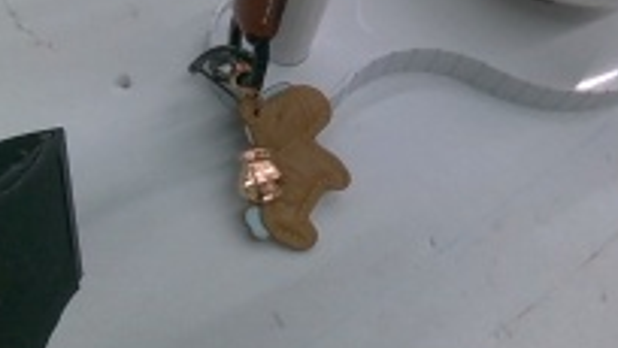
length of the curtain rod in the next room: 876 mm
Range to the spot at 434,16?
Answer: Around 27.5 cm
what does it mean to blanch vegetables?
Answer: boil briefly, then chill in ice water
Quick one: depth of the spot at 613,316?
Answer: Around 24.9 cm
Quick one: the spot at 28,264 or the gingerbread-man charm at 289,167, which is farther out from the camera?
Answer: The gingerbread-man charm at 289,167
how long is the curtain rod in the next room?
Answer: 876 mm
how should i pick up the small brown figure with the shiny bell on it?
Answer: grip it gently by its flat body and lift slowly, since it seems to be attached at the top.
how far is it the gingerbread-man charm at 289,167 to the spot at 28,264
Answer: Around 15.4 cm
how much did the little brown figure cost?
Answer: can't tell from the photo
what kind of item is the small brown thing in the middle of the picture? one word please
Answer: charm
